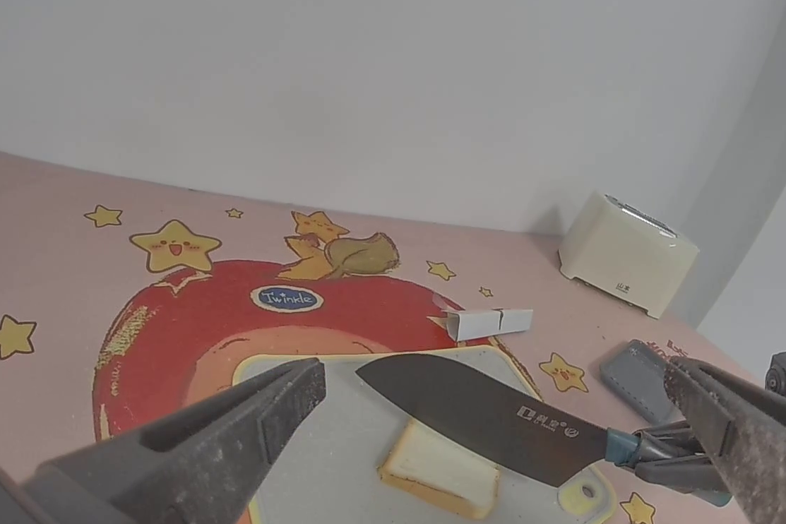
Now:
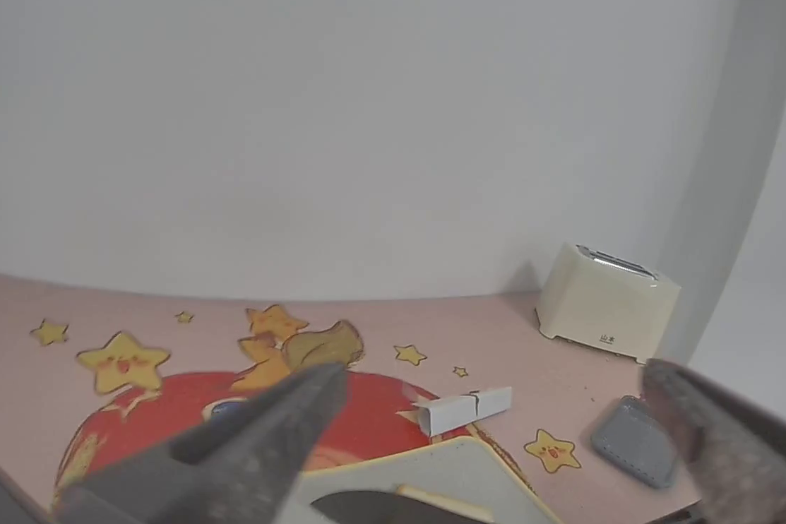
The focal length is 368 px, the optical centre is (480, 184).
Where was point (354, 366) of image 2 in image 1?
[390, 272]
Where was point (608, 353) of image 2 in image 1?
[622, 301]
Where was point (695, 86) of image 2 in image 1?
[740, 61]
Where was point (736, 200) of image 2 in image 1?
[764, 181]
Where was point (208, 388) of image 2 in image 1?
[256, 275]
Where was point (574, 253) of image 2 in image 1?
[602, 202]
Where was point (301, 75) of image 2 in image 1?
out of view
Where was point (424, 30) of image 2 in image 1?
out of view
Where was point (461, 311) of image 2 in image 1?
[489, 242]
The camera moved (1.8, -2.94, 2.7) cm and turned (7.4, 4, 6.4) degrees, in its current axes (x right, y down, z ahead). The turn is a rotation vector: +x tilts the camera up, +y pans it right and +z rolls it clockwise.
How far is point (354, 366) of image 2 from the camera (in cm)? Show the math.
Same point in image 1: (390, 272)
Lens distortion: too large to triangulate
Depth by eye ≈ 36.1 cm
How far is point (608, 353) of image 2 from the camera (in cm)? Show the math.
Same point in image 1: (622, 301)
Lens distortion: too large to triangulate
Depth by eye ≈ 60.7 cm
